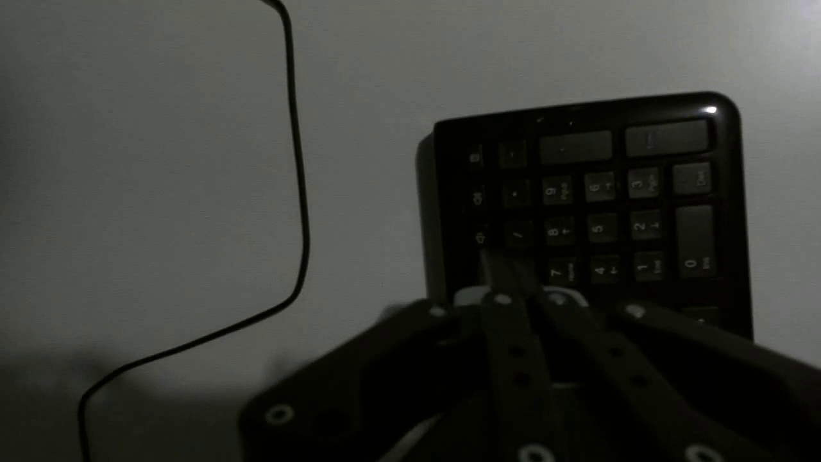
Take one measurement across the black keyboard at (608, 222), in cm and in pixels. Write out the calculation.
True span ~ 13.6 cm
Opposite edges: (442, 232), (744, 214)
Apparent span = sqrt((744 - 442)**2 + (232 - 214)**2) = 303 px
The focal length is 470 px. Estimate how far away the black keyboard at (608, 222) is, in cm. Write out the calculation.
Distance = focal length * true span / apparent span = 470 * 13.6 / 303 = 21.1 cm
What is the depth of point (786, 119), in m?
0.216
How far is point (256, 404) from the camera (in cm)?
8.9
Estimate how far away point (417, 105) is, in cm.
25.5
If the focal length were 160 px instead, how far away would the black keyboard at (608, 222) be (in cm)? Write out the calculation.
Distance = focal length * true span / apparent span = 160 * 13.6 / 303 = 7.2 cm
